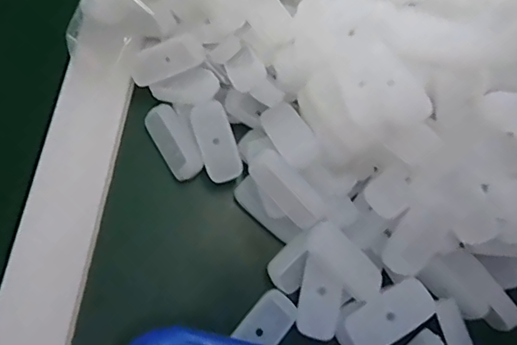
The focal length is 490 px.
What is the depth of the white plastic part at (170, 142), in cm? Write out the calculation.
Endpoints: (154, 106), (195, 176)
Actual span ≈ 4.5 cm
Span in pixels = √((195 − 154)² + (176 − 106)²) = 81 px
Depth = focal length × actual span ÷ span in pixels = 490 × 4.5 ÷ 81 = 27.2 cm
